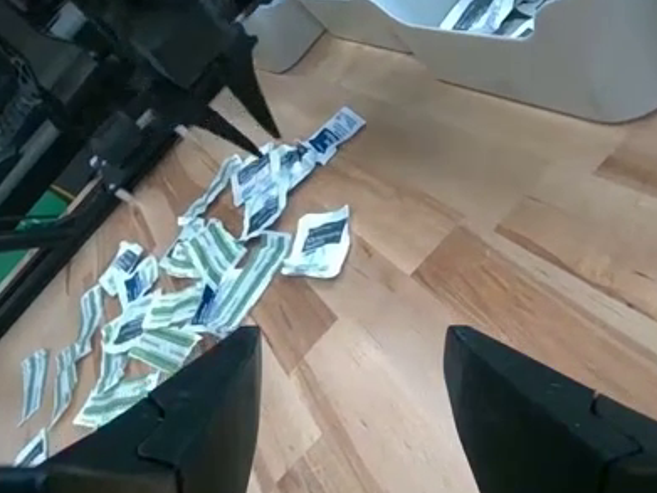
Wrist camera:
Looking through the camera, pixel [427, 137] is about 35.4cm away.
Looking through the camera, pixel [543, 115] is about 29.9cm away.
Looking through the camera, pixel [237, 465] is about 8.3cm away.
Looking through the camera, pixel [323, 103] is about 47.4cm away.
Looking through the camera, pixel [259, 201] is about 43.7cm away.
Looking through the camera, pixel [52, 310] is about 61.3cm away.
